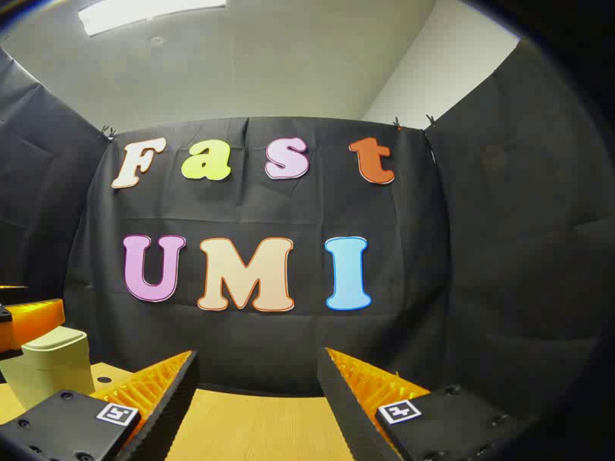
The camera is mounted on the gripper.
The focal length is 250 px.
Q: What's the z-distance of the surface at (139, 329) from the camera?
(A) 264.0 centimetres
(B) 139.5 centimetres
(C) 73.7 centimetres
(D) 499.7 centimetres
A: (C)
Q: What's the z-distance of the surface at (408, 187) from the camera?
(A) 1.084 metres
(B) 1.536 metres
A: (A)
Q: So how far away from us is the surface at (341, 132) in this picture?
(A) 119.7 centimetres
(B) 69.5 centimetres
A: (A)
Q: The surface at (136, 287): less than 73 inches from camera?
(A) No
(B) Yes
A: (B)
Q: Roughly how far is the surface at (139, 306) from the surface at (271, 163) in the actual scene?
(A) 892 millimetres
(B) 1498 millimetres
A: (A)
